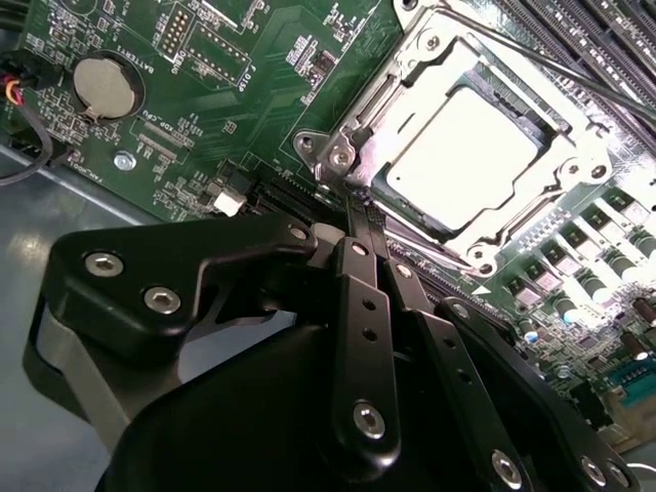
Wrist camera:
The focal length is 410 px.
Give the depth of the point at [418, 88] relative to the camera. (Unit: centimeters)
13.0 cm
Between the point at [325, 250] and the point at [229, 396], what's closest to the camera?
the point at [229, 396]
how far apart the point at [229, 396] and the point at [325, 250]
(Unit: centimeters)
6.2 cm
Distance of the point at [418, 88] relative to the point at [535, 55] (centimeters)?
3.8 cm
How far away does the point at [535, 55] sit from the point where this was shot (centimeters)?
12.7 cm
